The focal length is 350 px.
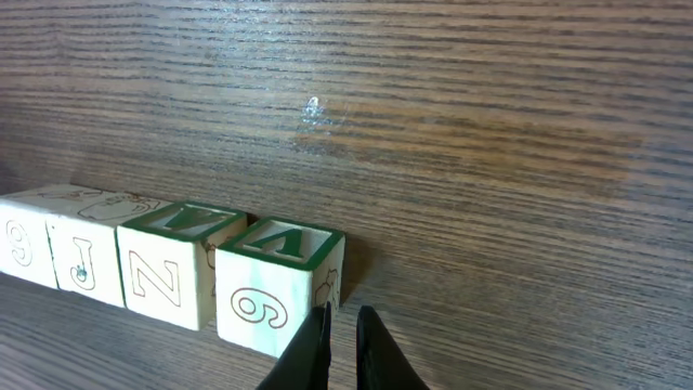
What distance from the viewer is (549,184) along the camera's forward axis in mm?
93

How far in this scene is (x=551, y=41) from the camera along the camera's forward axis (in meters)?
0.085

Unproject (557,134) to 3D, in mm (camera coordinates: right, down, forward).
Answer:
(55, -15, 90)

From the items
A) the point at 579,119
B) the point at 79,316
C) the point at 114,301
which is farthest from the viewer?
the point at 79,316

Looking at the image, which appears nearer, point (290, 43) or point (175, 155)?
point (290, 43)

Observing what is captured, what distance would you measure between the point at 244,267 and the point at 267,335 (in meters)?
0.021

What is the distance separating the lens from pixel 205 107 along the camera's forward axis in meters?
0.119

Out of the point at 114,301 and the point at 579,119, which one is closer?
the point at 579,119

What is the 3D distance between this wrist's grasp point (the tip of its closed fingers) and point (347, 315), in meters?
0.029

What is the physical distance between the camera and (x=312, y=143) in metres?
0.111

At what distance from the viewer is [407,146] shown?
0.102 m

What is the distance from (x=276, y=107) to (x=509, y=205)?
0.247 feet

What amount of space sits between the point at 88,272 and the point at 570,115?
0.493ft

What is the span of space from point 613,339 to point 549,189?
4.8 centimetres

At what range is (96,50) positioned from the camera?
0.127 meters

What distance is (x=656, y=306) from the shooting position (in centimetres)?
9.3

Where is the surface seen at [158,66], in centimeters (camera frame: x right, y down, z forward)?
(-6.4, -4.4, 12.1)

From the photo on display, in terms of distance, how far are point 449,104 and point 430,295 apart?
0.193 feet

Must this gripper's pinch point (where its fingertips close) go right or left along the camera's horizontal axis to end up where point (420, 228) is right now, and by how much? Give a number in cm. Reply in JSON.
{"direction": "right", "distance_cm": 2.4}

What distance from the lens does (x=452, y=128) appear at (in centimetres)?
9.7

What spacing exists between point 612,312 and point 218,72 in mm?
138

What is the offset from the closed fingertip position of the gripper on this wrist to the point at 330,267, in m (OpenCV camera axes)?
(-0.003, -0.013, 0.010)

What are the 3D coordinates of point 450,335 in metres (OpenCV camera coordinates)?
(0.035, 0.046, 0.113)

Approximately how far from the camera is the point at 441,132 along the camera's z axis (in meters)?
0.098

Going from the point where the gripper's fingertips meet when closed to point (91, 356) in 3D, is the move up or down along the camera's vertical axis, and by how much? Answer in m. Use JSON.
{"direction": "down", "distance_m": 0.048}

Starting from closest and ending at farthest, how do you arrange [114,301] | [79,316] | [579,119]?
[579,119] < [114,301] < [79,316]

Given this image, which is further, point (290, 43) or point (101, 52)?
point (101, 52)
